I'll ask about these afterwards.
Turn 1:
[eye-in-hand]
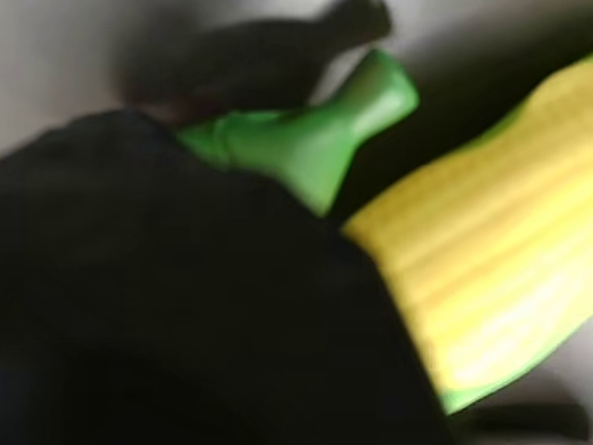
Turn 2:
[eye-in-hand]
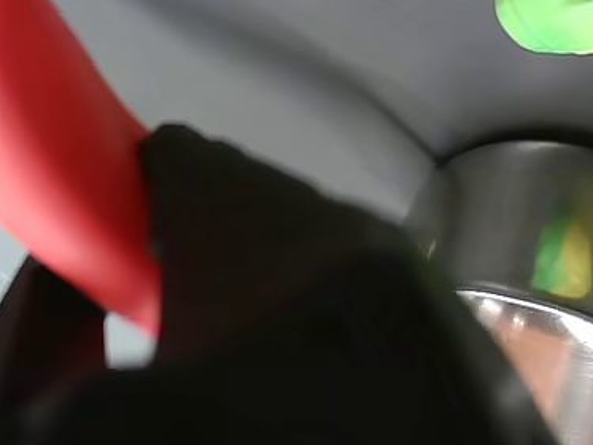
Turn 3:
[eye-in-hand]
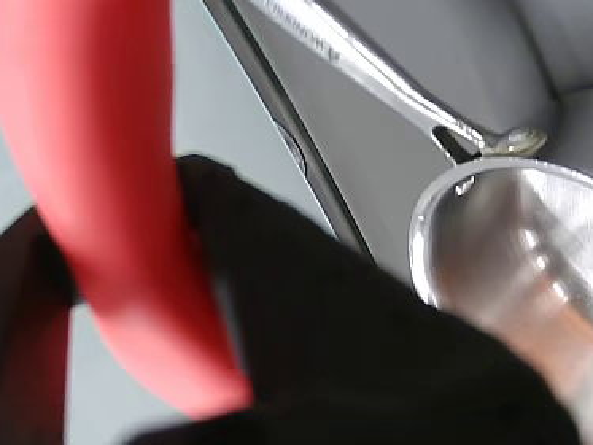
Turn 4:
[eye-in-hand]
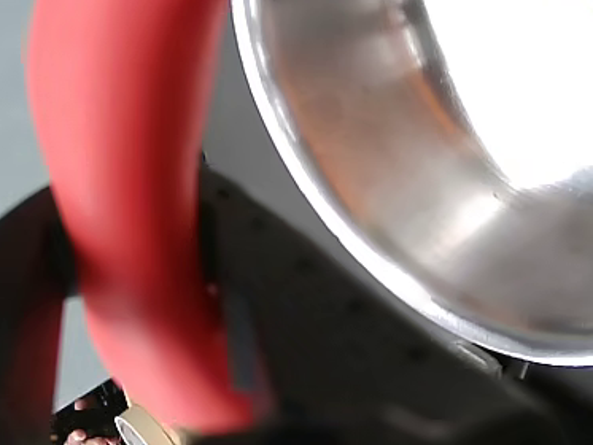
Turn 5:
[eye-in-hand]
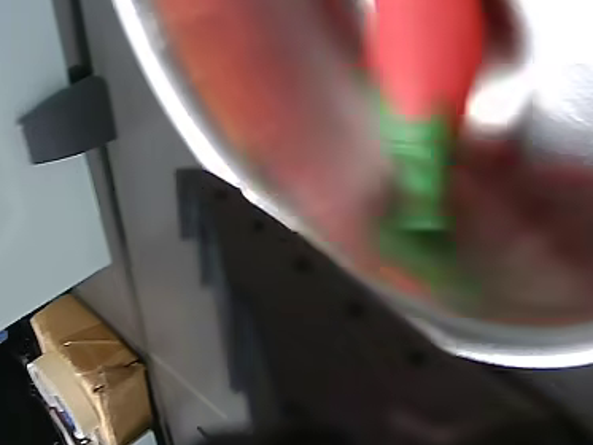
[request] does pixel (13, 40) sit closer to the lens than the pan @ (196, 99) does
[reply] no
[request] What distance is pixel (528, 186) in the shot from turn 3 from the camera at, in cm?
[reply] 39.9 cm
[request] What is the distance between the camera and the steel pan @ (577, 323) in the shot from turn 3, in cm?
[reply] 41.7 cm
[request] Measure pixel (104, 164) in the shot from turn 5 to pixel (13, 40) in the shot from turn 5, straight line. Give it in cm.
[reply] 13.1 cm
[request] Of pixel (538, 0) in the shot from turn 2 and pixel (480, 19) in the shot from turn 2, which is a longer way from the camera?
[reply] pixel (480, 19) in the shot from turn 2
